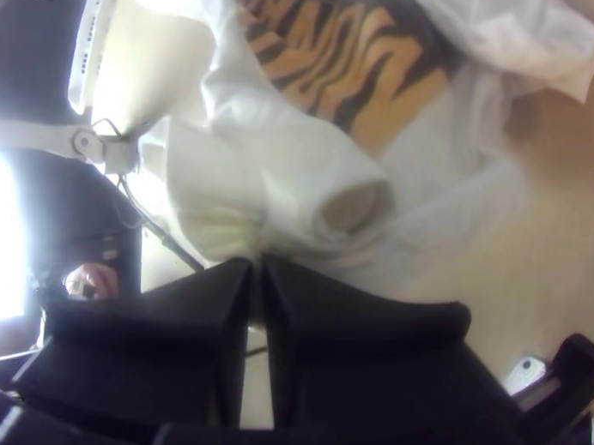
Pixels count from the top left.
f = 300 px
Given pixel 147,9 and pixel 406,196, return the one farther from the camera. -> pixel 147,9
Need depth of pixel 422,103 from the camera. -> Around 190 mm.
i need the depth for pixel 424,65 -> Roughly 179 mm.
